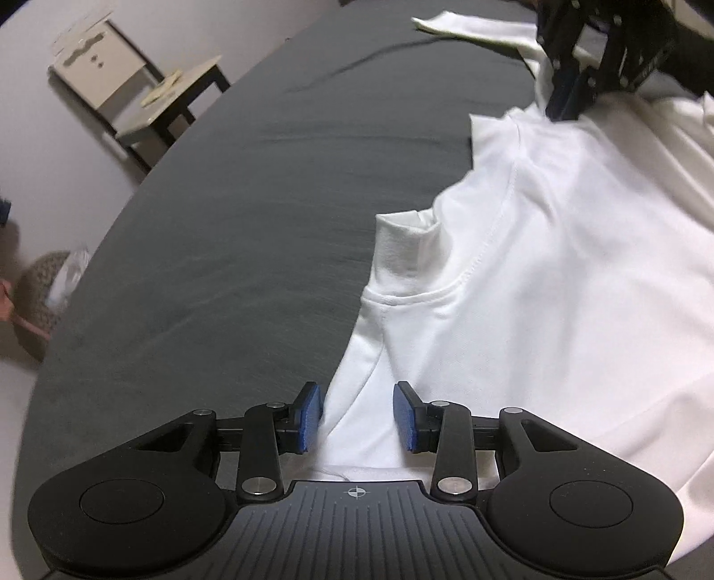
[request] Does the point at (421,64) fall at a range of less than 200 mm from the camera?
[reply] No
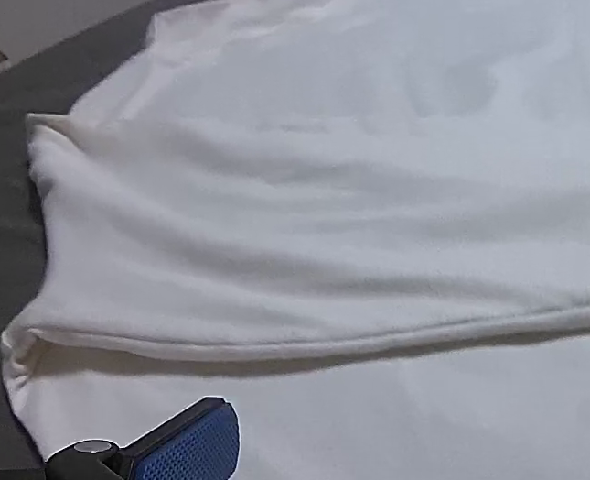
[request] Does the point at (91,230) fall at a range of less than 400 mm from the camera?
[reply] Yes
